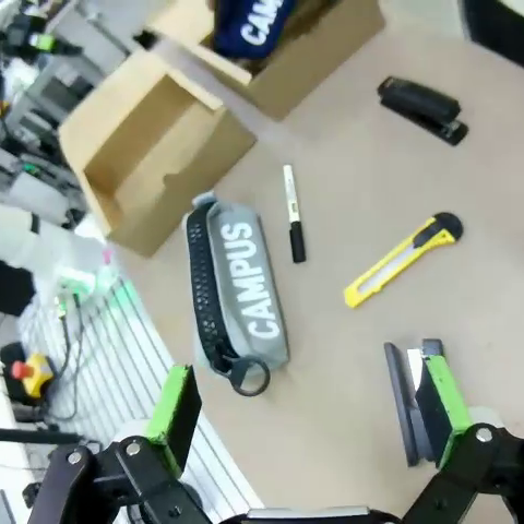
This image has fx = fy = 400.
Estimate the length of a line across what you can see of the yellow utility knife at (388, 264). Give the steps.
Real span ≈ 14.6 cm
Edge pixels: (344, 294), (458, 219)
Span in pixels = √((458 - 344)² + (294 - 219)²) = 136 px
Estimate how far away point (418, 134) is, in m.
0.443
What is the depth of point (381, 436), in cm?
36.3
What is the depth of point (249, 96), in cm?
52.5
